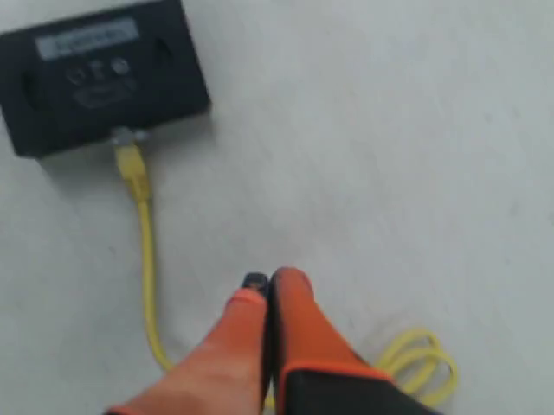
Give me the range from the camera to the point at (439, 94).
(1) 24 cm
(2) 155 cm
(3) 45 cm
(4) 83 cm
-> (1) 24 cm
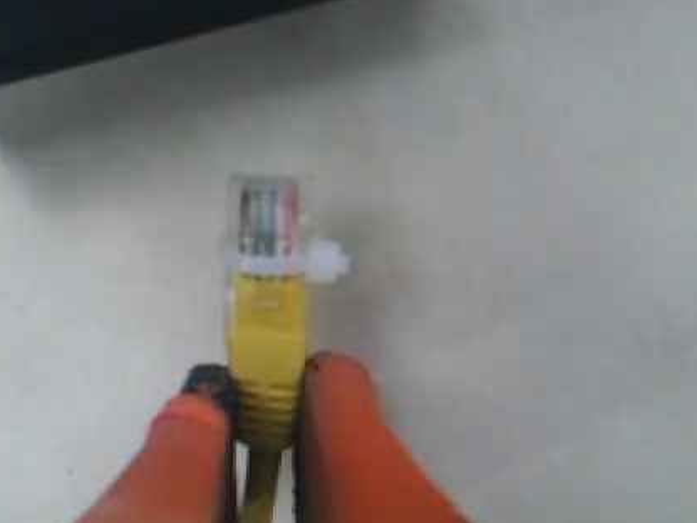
Give me the range from the camera to the point at (372, 473).
(1) 4 cm
(2) 9 cm
-> (2) 9 cm
